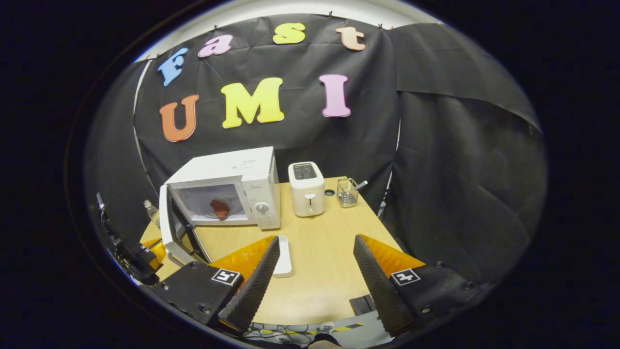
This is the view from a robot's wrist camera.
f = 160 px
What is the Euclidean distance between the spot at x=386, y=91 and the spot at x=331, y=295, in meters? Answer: 1.178 m
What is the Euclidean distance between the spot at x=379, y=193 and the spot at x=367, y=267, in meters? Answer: 1.178 m
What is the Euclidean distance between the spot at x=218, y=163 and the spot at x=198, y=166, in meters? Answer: 0.106 m
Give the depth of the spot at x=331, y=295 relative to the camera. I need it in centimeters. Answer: 30.3 cm
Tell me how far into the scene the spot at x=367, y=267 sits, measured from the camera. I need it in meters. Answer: 0.094 m
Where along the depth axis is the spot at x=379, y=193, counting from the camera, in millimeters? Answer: 1158 mm
